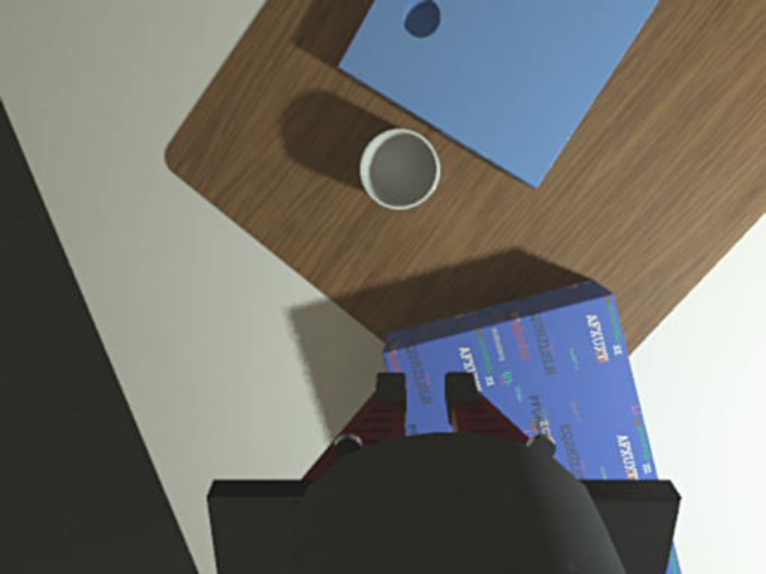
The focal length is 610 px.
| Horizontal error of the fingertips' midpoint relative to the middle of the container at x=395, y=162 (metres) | 0.07 |
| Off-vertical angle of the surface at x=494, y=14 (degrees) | 90 |
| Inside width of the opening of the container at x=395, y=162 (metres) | 0.04 |
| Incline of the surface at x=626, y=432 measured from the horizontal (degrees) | 0 |
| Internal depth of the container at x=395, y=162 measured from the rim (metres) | 0.04 |
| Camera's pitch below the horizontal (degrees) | 78 |
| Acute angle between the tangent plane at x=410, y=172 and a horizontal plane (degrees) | 0 |
